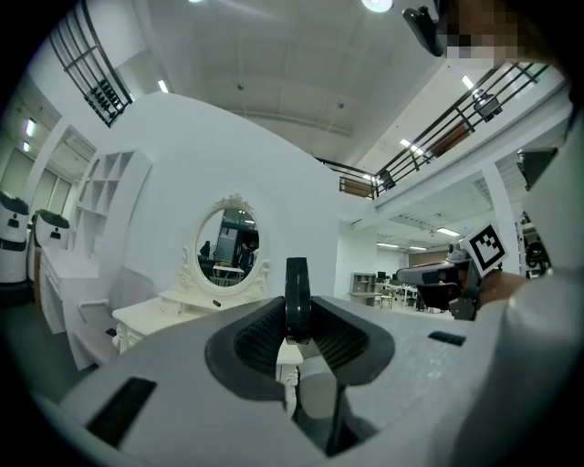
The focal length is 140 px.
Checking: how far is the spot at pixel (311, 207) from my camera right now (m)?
1.11 metres.

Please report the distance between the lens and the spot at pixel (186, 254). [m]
0.79 metres.

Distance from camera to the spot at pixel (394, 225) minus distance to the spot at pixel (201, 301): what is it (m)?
2.81 metres.

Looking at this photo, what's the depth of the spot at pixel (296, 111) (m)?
3.79 metres.

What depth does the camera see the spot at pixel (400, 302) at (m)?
4.39 metres.

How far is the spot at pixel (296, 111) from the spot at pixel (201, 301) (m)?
5.47 metres.

